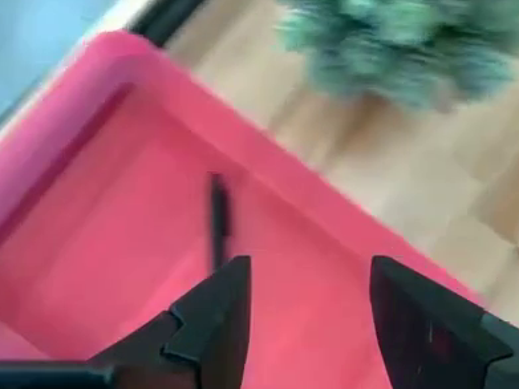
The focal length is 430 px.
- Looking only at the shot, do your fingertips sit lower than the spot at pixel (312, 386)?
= No.
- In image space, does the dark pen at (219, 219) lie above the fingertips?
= Yes.
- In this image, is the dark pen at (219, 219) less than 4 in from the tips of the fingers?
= No.
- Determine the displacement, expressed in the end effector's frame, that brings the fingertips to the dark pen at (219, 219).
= Left: 1.9 in; down: 1.9 in; forward: 6.3 in.
